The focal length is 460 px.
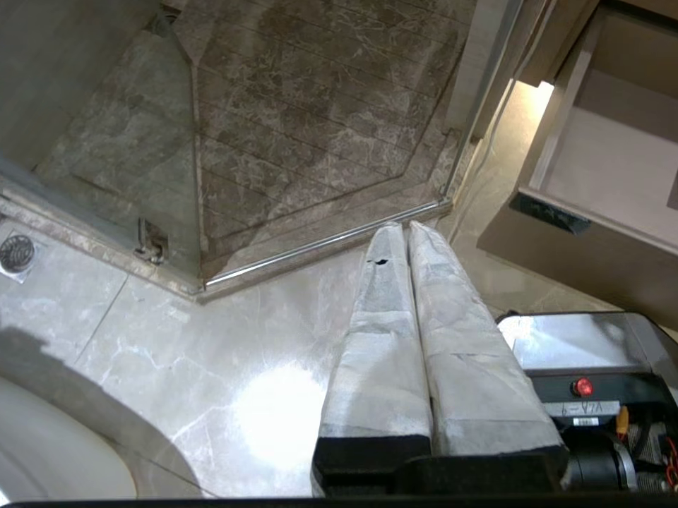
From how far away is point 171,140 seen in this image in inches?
36.07

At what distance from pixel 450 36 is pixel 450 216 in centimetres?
44.4

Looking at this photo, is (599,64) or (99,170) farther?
(99,170)

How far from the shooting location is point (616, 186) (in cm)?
68.2

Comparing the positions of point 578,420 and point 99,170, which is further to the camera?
point 99,170

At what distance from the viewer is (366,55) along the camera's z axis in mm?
1018

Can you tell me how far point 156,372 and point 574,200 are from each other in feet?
2.41

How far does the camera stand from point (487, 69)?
0.75 meters

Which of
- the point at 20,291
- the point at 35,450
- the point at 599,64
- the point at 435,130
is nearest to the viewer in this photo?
the point at 35,450

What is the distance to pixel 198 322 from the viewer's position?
828mm

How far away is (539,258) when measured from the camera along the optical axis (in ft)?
2.24

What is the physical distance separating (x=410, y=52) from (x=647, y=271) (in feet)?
2.28

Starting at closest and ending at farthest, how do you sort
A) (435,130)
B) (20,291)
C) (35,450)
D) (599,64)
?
(35,450) < (599,64) < (20,291) < (435,130)

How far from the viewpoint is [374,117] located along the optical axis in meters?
0.97

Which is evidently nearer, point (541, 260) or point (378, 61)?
point (541, 260)

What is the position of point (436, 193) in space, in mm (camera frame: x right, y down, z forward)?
(187, -119, 902)

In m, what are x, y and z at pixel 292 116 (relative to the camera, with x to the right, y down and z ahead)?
(-0.100, -0.286, 0.963)

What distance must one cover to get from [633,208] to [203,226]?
0.73 meters

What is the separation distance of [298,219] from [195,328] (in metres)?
0.27

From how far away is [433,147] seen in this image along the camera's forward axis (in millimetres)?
957

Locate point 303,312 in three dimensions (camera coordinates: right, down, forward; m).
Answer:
(-0.069, 0.108, 0.843)

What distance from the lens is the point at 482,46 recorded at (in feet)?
2.45

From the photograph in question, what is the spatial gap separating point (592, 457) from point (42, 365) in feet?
2.96
